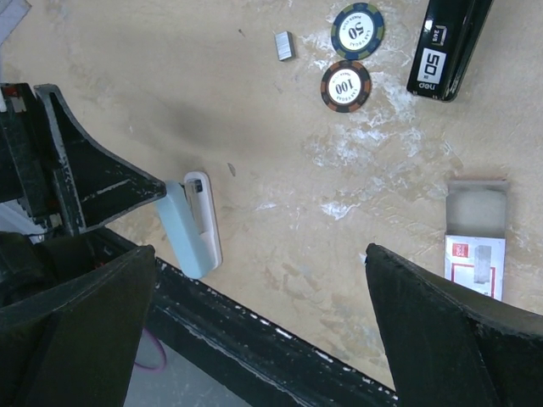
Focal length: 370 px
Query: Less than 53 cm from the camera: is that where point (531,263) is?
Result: yes
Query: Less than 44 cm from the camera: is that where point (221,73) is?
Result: yes
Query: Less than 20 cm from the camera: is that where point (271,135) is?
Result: no
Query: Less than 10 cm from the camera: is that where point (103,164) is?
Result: no
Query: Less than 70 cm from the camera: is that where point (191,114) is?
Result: yes
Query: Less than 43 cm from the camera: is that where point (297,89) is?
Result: yes
